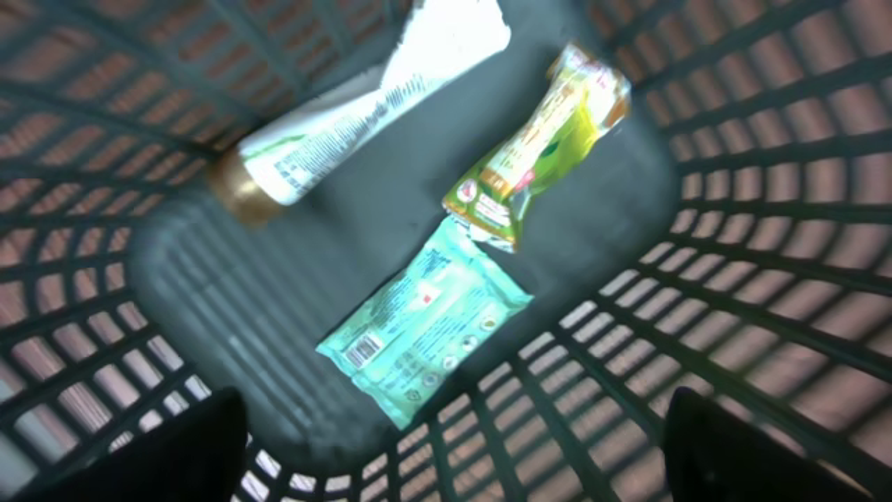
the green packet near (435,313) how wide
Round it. It measures about 0.08 m.
